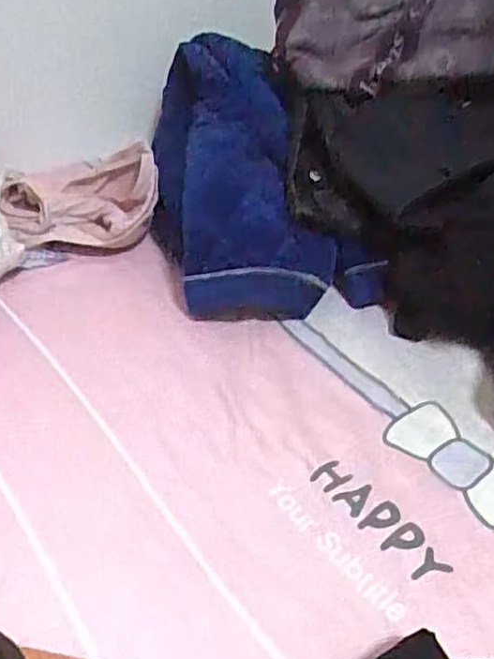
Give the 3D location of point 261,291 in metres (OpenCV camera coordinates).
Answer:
(0.015, -0.040, 0.744)

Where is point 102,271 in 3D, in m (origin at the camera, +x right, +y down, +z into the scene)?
(-0.177, -0.070, 0.848)

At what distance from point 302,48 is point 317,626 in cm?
68.2

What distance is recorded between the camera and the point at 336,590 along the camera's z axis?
0.508 meters

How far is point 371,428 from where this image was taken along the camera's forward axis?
2.109 feet

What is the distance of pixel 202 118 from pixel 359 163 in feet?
0.752

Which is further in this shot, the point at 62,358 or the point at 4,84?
the point at 4,84

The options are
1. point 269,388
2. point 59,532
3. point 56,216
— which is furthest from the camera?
point 56,216

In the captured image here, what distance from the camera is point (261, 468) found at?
0.603m

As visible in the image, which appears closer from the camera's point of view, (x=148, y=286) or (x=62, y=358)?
(x=62, y=358)

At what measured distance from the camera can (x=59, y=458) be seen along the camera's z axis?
0.619 m

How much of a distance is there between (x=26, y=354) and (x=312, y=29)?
51.0 cm

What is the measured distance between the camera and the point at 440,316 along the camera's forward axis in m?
0.734

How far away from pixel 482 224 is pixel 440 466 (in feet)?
0.879

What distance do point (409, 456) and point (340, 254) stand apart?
0.277 metres

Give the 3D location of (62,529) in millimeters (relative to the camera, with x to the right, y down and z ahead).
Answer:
(-155, 167, 559)

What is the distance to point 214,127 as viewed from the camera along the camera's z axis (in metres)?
0.913

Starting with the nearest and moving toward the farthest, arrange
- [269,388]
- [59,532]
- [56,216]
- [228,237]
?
[59,532] → [269,388] → [228,237] → [56,216]

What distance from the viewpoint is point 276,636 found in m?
0.484

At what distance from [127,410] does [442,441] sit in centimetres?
30.0

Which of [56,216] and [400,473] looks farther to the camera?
[56,216]

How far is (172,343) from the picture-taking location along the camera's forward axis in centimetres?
74.2

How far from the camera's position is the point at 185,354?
28.69 inches
